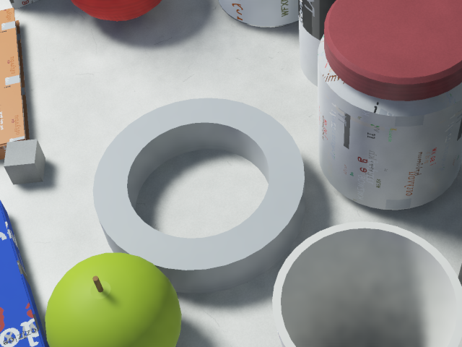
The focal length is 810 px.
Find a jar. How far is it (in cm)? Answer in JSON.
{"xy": [390, 100], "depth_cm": 36.3}
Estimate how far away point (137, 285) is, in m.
0.357
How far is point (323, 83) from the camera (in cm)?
38.7
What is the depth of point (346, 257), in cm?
31.5
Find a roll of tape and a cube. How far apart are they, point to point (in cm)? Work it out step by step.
Roll of tape: pixel (190, 134), depth: about 45.7 cm
Cube: pixel (24, 162), depth: about 45.3 cm
Gap in the image plane: about 9.4 cm
Depth gap = 45.7 - 45.3 = 0.4 cm
Total distance = sqrt(gap in the image plane^2 + depth gap^2) = sqrt(9.4^2 + 0.4^2) = 9.4 cm
